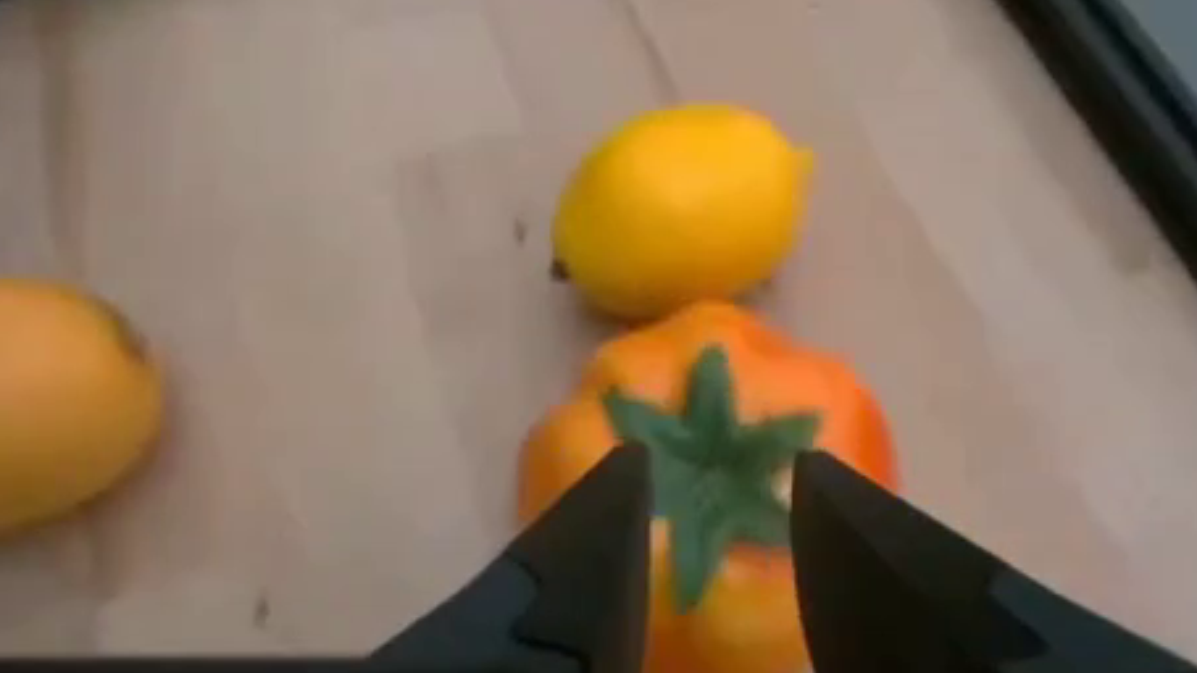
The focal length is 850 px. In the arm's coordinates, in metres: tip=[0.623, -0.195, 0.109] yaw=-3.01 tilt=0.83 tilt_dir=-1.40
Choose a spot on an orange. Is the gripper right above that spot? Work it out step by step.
Orange: at (708, 490)
Where the gripper would land: (724, 554)
Gap right in the image ≈ -0.003 m
Gap up in the image ≈ 0.011 m
Image right, in the arm's axes = (cos(yaw), sin(yaw)) = (cos(-3.01), sin(-3.01)) = (-0.991, -0.131)
Image up, in the arm's axes = (-sin(yaw), cos(yaw)) = (0.131, -0.991)
Move = gap right * image right + gap up * image up = -0.003 * (-0.991, -0.131) + 0.011 * (0.131, -0.991) = (0.004, -0.011) m
Target = tip + move = (0.623, -0.195) + (0.004, -0.011) = (0.627, -0.206) m
Length of the move = sqrt(0.004^2 + (-0.011)^2) = 0.012 m
Lined up (within 0.02 m)? 0.012 < 0.02, so yes
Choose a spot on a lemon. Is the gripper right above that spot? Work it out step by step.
Lemon: at (680, 206)
Where the gripper would land: (724, 554)
Gap right in the image ≈ -0.006 m
Gap up in the image ≈ 0.083 m
Image right, in the arm's axes = (cos(yaw), sin(yaw)) = (cos(-3.01), sin(-3.01)) = (-0.991, -0.131)
Image up, in the arm's axes = (-sin(yaw), cos(yaw)) = (0.131, -0.991)
Move = gap right * image right + gap up * image up = -0.006 * (-0.991, -0.131) + 0.083 * (0.131, -0.991) = (0.017, -0.081) m
Target = tip + move = (0.623, -0.195) + (0.017, -0.081) = (0.640, -0.276) m
Length of the move = sqrt(0.017^2 + (-0.081)^2) = 0.083 m
Lined up (within 0.02 m)? 0.083 >= 0.02, so no
